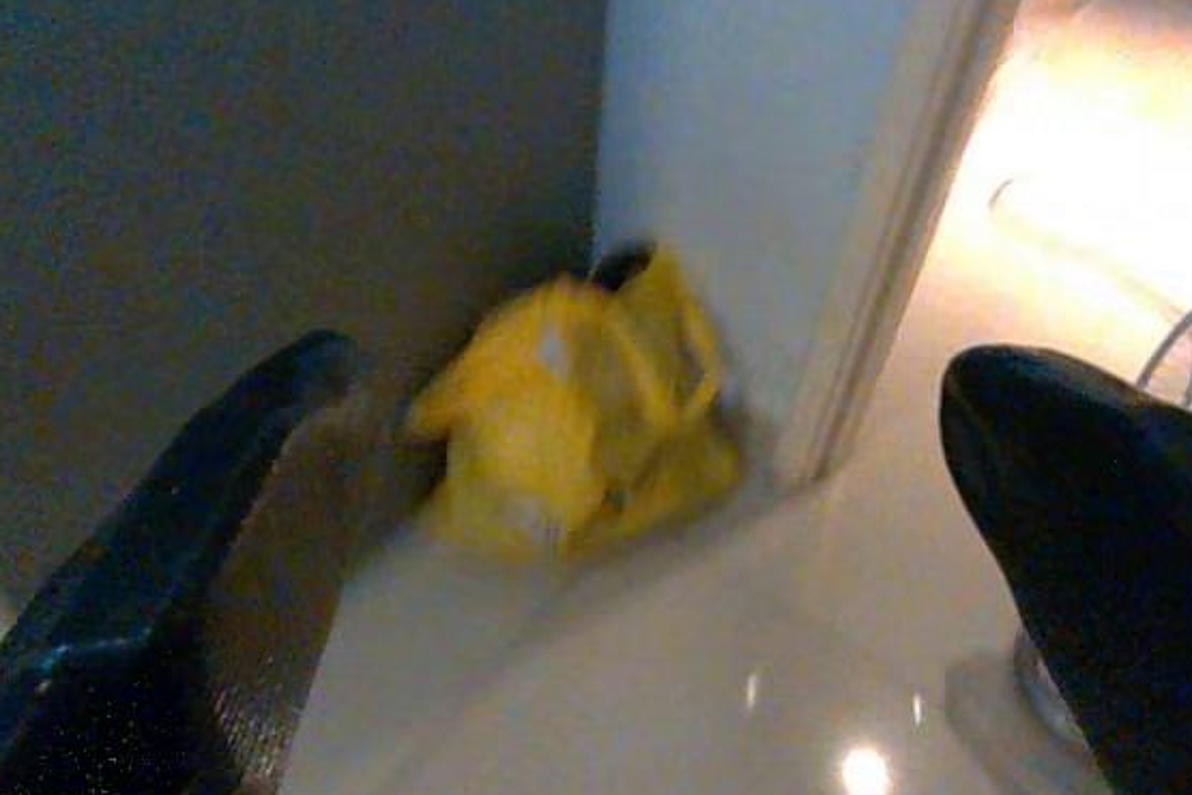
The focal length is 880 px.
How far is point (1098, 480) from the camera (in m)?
0.08
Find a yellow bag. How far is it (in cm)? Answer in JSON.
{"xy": [580, 428], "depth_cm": 75.2}
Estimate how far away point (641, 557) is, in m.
0.89
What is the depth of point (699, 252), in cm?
89.6
